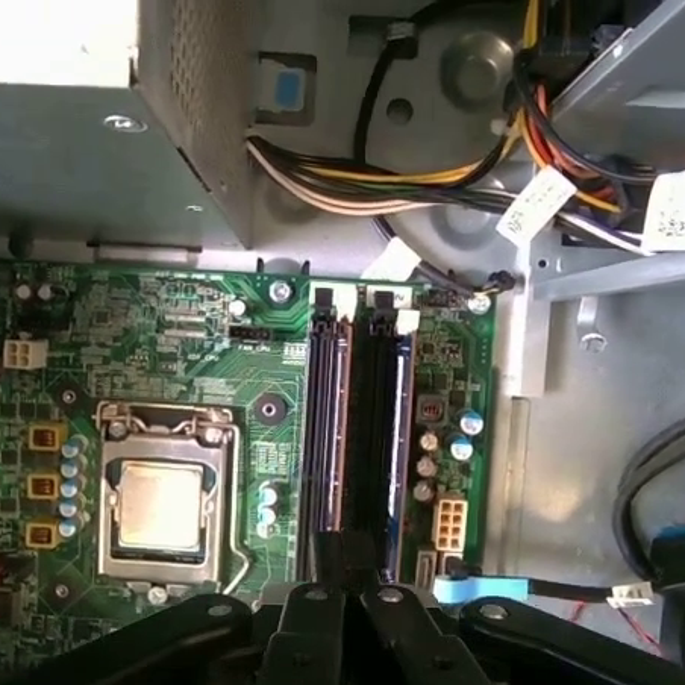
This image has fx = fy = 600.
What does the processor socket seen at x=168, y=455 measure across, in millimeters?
47
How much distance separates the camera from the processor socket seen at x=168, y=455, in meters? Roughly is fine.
0.22
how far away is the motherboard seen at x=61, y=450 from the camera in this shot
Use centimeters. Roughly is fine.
22
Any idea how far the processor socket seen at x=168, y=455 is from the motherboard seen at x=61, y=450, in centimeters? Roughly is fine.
4
